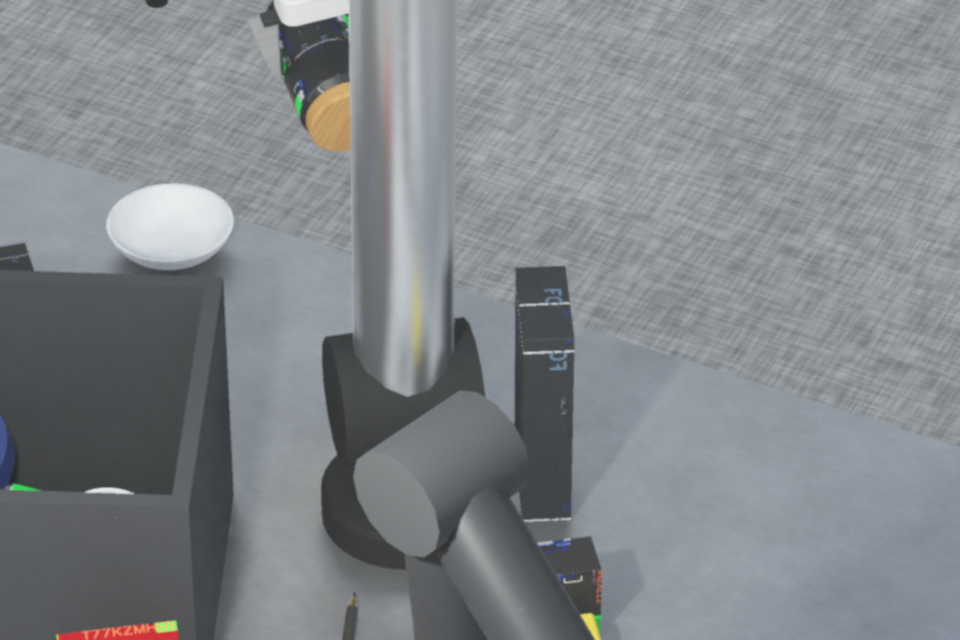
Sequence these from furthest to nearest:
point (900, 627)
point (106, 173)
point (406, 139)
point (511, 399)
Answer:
point (106, 173)
point (511, 399)
point (900, 627)
point (406, 139)

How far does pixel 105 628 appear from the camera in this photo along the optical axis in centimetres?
306.3

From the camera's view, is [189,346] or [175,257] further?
[175,257]

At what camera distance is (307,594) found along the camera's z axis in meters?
3.24

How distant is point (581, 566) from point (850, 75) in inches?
80.08

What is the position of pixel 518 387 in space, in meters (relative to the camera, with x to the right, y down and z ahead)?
(0.030, 0.052, 3.274)

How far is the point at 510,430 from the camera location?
8.655 feet

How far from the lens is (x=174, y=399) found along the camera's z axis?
324.8 centimetres

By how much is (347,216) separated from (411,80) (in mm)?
1915

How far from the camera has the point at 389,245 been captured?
3079 millimetres

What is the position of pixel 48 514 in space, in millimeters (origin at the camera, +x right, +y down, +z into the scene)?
(-305, 138, 2995)

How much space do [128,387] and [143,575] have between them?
253mm

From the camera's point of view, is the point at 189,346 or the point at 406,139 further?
the point at 189,346

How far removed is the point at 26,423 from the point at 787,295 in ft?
5.46

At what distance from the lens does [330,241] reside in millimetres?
4851

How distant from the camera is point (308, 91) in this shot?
131.43 inches

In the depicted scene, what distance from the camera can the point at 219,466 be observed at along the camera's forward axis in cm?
320.1
